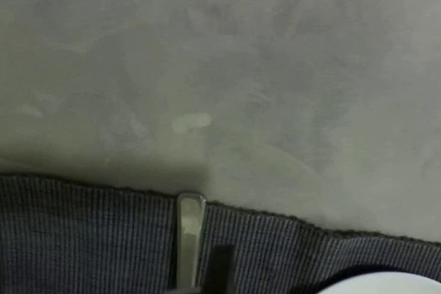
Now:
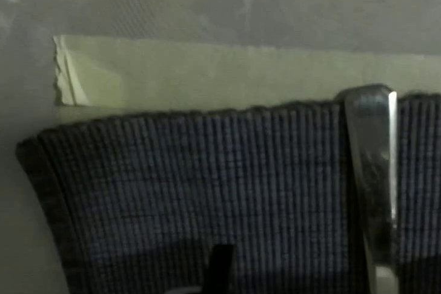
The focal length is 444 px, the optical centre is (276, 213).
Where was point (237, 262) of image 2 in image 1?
[100, 271]
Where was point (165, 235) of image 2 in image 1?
[56, 246]
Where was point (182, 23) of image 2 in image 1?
[88, 134]
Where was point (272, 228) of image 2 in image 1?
[125, 255]
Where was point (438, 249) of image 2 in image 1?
hidden
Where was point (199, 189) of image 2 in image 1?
[83, 226]
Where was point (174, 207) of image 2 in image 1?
[66, 231]
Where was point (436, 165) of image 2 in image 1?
[222, 241]
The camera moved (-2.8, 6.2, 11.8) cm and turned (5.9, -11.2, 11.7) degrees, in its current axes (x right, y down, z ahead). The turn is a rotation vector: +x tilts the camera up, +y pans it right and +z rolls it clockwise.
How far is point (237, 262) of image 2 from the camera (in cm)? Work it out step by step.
In image 1: (100, 271)
Lens distortion: small
Without the rotation = (100, 271) rotated by (-5.9, 11.2, -11.7) degrees = (210, 339)
Disparity in y = 339 - 262 = 77 px
Pixels from centre = 339 - 213 = 126 px
Depth = (focal length * move down - pixels from centre * move ahead) / disparity = (444 * 6.2 - 126 * 11.8) / 77 = (2752.8 - 1486.8) / 77 = 1266 / 77 = 16.4 cm
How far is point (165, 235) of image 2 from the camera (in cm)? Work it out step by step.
In image 1: (56, 246)
Lens distortion: small
Without the rotation = (56, 246) rotated by (-5.9, 11.2, -11.7) degrees = (167, 322)
Disparity in y = 322 - 235 = 87 px
Pixels from centre = 322 - 213 = 109 px
Depth = (focal length * move down - pixels from centre * move ahead) / disparity = (444 * 6.2 - 109 * 11.8) / 87 = (2752.8 - 1286.2) / 87 = 1466.6 / 87 = 16.9 cm
